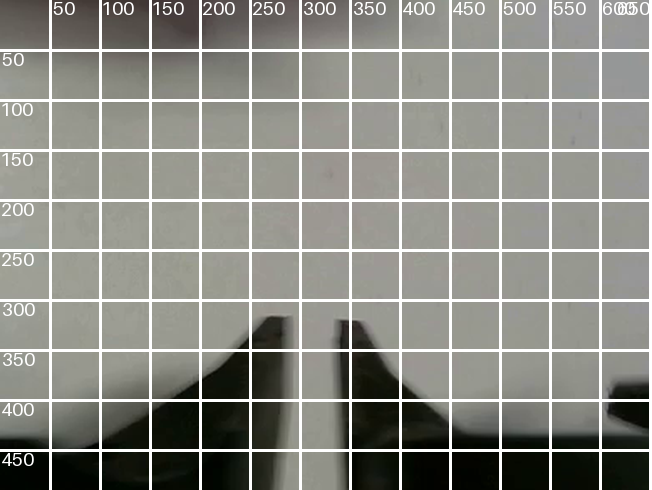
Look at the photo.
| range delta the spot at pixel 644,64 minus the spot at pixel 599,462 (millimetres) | 459 |
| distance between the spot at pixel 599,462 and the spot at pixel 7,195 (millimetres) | 169 |
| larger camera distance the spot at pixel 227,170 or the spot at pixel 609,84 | spot at pixel 609,84 |
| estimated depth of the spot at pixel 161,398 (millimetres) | 191 |
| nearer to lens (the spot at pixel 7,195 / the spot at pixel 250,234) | spot at pixel 7,195 |
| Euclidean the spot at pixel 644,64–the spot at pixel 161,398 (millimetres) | 453 |
